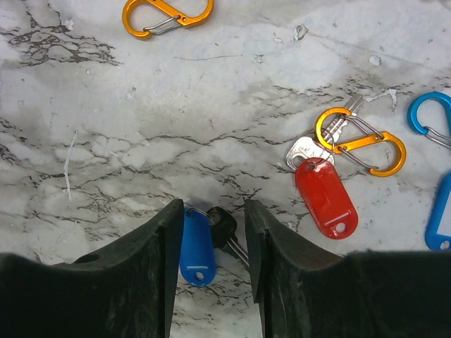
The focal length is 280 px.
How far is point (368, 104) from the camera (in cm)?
14.6
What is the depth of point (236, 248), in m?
0.162
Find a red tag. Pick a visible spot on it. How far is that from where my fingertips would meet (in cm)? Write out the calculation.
Where the fingertips would meet: at (214, 204), depth ≈ 14.9 cm
Red tag: at (318, 182), depth ≈ 14.9 cm
Ahead = object depth - fingertip depth = 14.9 - 14.9 = 0.0 cm
Right of the fingertips ≈ 5.6 cm
Down from the fingertips ≈ -1.2 cm
Straight-line distance = sqrt(ahead^2 + right^2 + down^2) = sqrt(0.0^2 + 5.6^2 + (-1.2)^2) = 5.7 cm
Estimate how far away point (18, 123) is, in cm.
17.0
